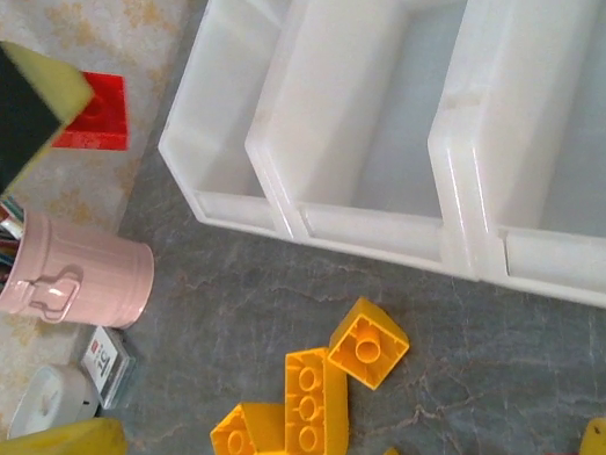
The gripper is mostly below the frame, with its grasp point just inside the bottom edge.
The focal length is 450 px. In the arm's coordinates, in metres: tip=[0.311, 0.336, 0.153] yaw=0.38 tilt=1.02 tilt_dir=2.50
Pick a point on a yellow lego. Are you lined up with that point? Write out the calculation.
Yellow lego: at (369, 344)
Spot straight below the gripper: (558, 438)
Gap right in the image ≈ -0.086 m
Gap up in the image ≈ 0.048 m
Image right, in the arm's axes = (cos(yaw), sin(yaw)) = (cos(0.38), sin(0.38)) = (0.929, 0.371)
Image up, in the arm's axes = (-sin(yaw), cos(yaw)) = (-0.371, 0.929)
Move = gap right · image right + gap up · image up = -0.086 · (0.929, 0.371) + 0.048 · (-0.371, 0.929) = (-0.098, 0.013) m
Goal = tip + move = (0.311, 0.336) + (-0.098, 0.013) = (0.213, 0.349) m
Distance to move = √((-0.098)² + 0.013²) = 0.099 m
Lined up (within 0.02 m)? 0.099 ≥ 0.02, so no
